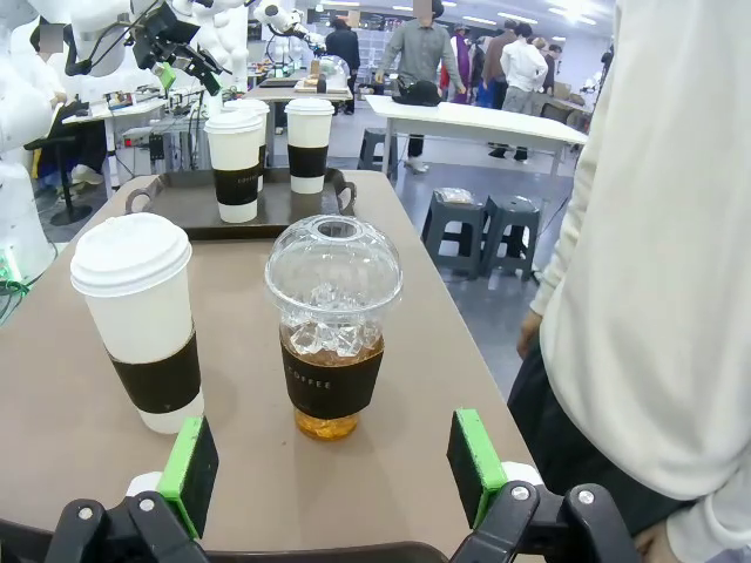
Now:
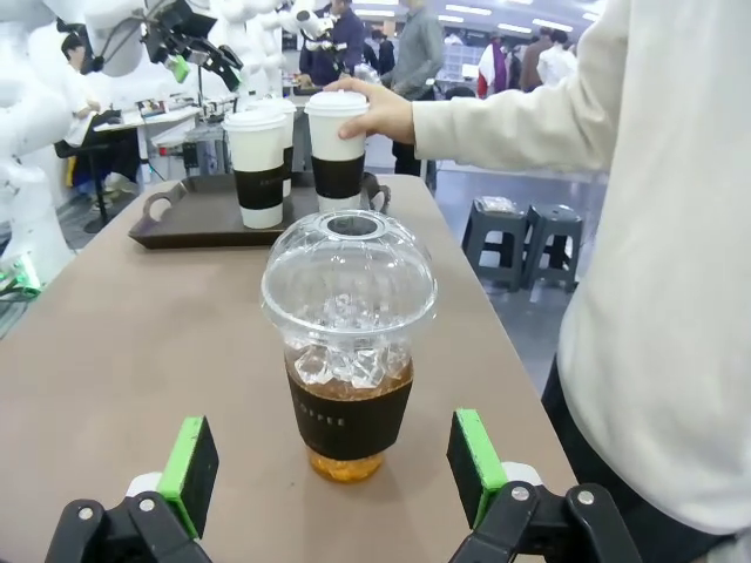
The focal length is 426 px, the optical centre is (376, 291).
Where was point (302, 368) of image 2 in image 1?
[296, 342]
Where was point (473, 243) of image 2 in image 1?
[433, 233]
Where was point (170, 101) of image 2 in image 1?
[137, 93]
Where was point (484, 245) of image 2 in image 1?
[443, 235]
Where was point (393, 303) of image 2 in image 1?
[369, 289]
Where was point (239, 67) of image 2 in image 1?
[219, 72]
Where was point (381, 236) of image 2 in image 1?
[360, 237]
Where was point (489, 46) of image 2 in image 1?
[453, 38]
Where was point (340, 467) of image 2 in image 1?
[324, 426]
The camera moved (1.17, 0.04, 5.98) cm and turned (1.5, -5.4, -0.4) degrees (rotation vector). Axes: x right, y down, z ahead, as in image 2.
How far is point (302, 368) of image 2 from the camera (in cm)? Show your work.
Same point in image 1: (296, 342)
Lens distortion: small
Without the rotation = (296, 342) rotated by (-1.5, 5.4, 0.4) degrees = (336, 352)
Disparity in x = 336 - 302 = 34 px
Pixels from centre = 336 - 376 = -40 px
Depth = (focal length * move right - pixels from centre * move ahead) / disparity = (426 * 1.17 - (-40) * 5.98) / 34 = (498.42 - (-239.2)) / 34 = 737.62 / 34 = 21.7 cm
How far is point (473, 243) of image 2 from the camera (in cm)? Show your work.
Same point in image 1: (433, 233)
Lens distortion: small
Without the rotation = (433, 233) rotated by (-1.5, 5.4, 0.4) degrees = (475, 244)
Disparity in x = 475 - 473 = 2 px, too small to triangulate
Depth by eye ≈ 210.6 cm
